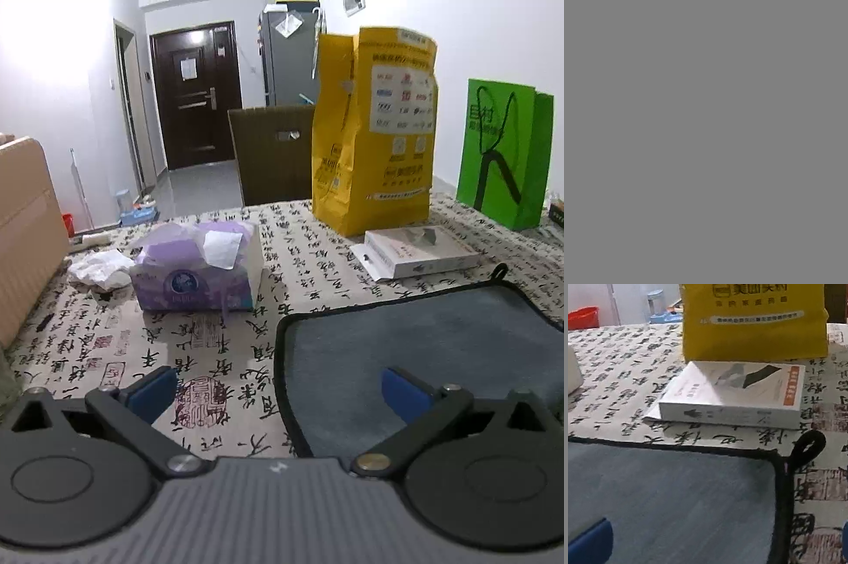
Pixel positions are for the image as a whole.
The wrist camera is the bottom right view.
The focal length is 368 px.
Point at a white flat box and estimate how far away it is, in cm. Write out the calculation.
Position in the image: (733, 394)
Edges: (665, 389), (801, 397)
Size in the image = √((801 - 665)² + (397 - 389)²) = 136 px
Physical size ≈ 13.1 cm
Distance from the camera = focal length × physical size / size in the image = 368 × 13.1 / 136 = 35.4 cm
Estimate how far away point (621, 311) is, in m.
2.748
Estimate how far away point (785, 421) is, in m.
0.316
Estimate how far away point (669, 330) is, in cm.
59.1
